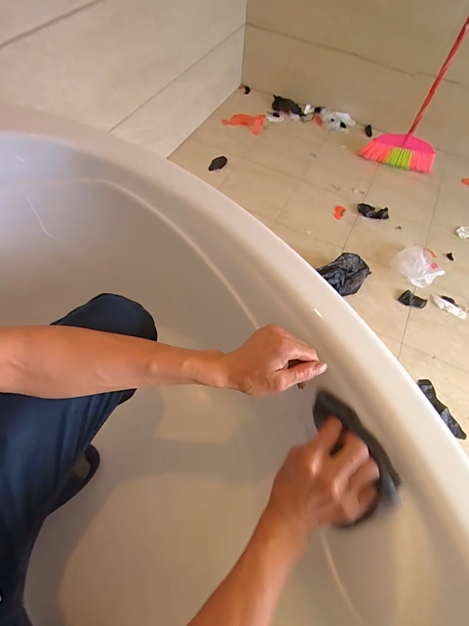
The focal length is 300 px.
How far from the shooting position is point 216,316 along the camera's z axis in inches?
26.67

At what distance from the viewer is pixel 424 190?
1370 millimetres

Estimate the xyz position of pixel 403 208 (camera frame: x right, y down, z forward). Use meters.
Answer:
(0.732, -0.454, 1.277)

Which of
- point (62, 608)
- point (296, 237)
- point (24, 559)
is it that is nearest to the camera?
point (24, 559)

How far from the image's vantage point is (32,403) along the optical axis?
0.36 meters

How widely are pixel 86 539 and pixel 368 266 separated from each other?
44.21 inches

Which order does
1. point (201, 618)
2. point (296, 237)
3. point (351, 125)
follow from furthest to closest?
point (351, 125) > point (296, 237) > point (201, 618)

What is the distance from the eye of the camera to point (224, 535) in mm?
606

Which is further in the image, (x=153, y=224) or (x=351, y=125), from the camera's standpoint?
(x=351, y=125)

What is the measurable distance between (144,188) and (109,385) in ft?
1.14

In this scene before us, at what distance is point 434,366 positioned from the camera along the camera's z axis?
95.0 cm

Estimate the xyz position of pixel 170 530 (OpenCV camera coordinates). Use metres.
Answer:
(-0.131, 0.449, 0.610)

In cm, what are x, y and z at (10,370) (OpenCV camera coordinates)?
(-24.1, 6.2, 31.8)

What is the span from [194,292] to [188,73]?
1063 millimetres

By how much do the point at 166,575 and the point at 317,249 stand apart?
1.09 m

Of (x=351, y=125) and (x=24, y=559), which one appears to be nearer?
(x=24, y=559)

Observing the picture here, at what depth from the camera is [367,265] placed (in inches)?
43.10

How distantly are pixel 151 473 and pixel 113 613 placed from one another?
0.23 metres

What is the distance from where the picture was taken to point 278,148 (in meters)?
1.41

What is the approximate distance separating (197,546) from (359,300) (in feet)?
2.80

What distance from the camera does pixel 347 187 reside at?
1.31m

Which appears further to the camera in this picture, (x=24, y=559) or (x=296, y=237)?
(x=296, y=237)

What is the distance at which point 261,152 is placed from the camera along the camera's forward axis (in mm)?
1383
